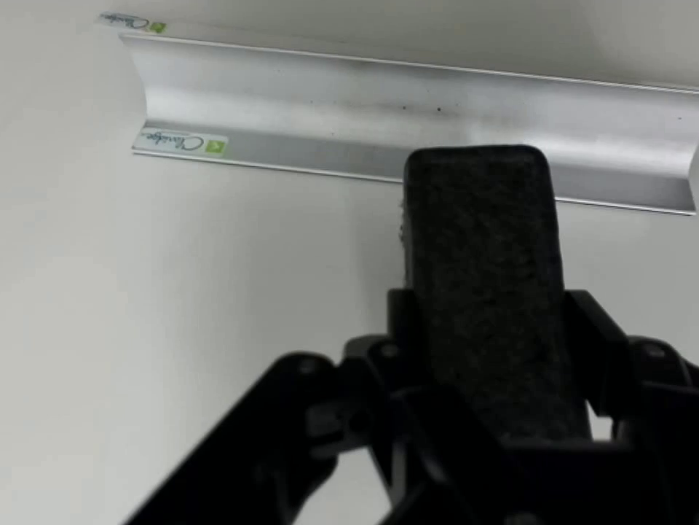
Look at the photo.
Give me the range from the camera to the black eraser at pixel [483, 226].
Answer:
I'd estimate 17.1 centimeters.
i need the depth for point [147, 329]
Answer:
Approximately 24.9 centimeters.
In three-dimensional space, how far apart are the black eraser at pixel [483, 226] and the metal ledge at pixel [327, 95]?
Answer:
That's roughly 15.1 centimeters.
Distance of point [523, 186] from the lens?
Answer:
Point [523, 186] sits about 17.7 centimeters away.
